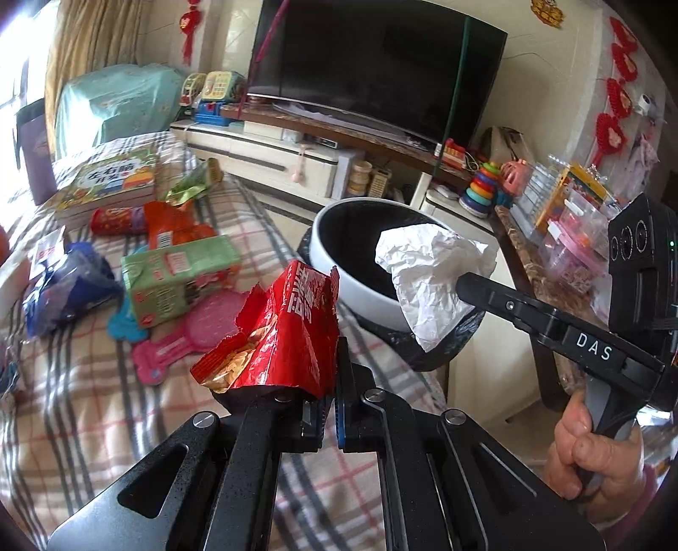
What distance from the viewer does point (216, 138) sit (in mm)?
1194

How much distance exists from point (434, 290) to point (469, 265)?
2.9cm

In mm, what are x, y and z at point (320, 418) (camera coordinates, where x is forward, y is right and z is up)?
(73, -2, -43)

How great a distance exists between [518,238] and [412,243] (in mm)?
607

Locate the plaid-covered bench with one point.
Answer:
[106, 403]

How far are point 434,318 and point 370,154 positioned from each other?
1.228 meters

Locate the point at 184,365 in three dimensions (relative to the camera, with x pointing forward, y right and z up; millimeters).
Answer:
(154, -98, -60)

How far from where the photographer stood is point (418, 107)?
93.3 cm

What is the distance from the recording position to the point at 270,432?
0.200 ft

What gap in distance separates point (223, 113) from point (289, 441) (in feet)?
4.903

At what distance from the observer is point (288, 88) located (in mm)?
1122

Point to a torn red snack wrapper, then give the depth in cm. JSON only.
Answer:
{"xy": [280, 339], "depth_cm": 8.1}

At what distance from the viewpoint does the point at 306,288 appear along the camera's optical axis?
0.104 metres

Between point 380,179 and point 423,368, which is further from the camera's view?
point 380,179

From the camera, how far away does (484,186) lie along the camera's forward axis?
0.876m

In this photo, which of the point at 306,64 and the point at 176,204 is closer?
the point at 176,204

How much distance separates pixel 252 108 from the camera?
1.128 metres

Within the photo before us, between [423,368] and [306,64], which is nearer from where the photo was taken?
[423,368]

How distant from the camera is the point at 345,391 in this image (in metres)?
0.080
